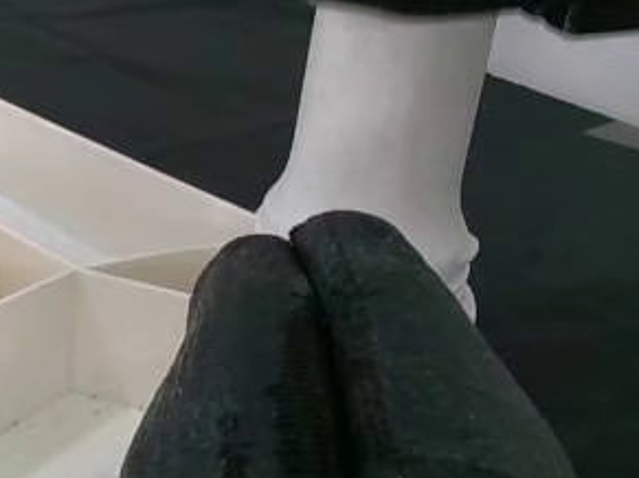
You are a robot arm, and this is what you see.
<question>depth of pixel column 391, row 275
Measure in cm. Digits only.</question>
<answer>8.0</answer>
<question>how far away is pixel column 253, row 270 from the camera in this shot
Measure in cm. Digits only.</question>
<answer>8.6</answer>
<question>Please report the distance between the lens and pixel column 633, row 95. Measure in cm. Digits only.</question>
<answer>59.0</answer>
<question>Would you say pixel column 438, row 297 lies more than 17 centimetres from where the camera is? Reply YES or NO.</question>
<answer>NO</answer>
